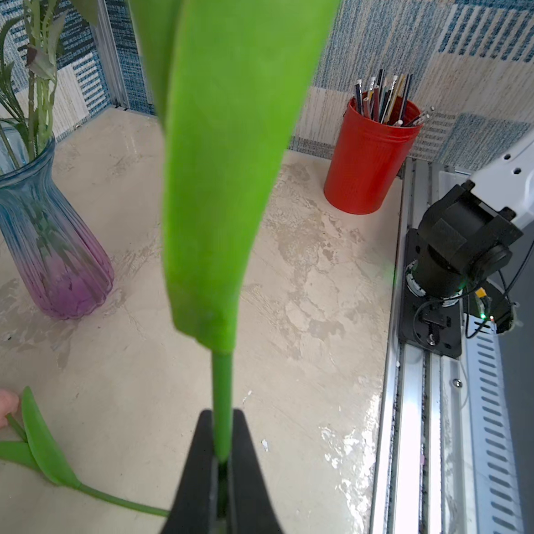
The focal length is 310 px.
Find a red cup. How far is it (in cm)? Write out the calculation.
Position in the image: (373, 146)
Edge pixels: (345, 211), (381, 123)
Apparent span = sqrt((381 - 345)**2 + (211 - 123)**2) = 95 px
Actual span ~ 14.8 cm
Depth = focal length * actual span / apparent span = 310 * 14.8 / 95 = 48.3 cm
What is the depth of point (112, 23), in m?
0.726
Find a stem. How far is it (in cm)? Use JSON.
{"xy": [221, 359], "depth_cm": 7.7}
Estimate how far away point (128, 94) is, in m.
0.835
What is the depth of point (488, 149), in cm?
57.5
